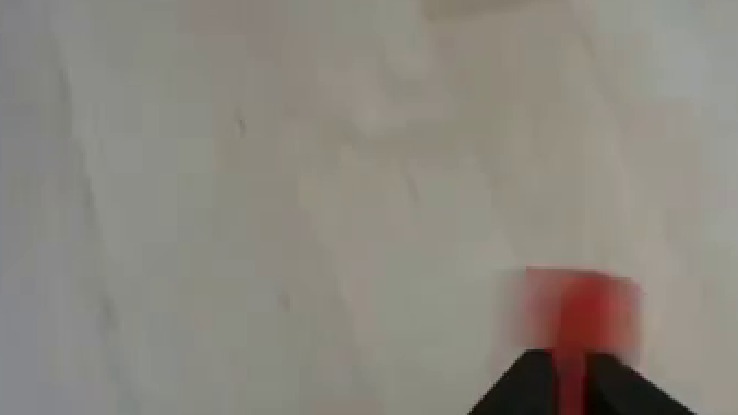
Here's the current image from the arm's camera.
How much is the distance from the red block near (573, 309) to the surface at (448, 99)?
6.7 centimetres.
Estimate how far from the lens the surface at (415, 173) is.
18.7 centimetres.
Which is nearest the camera out of the surface at (245, 62) and the surface at (1, 333)?
The surface at (1, 333).
Checking: how far is the surface at (158, 223) from my camera right now?
17.7 centimetres.
More than 8 centimetres between the camera and the surface at (400, 370)?
Yes.
Camera-to-red block near (573, 309) range?
17.4 centimetres.
depth from camera for the surface at (653, 265)
18.0 centimetres.
I'm wondering how far the surface at (415, 173) is from the surface at (1, 333).
10.0 centimetres.
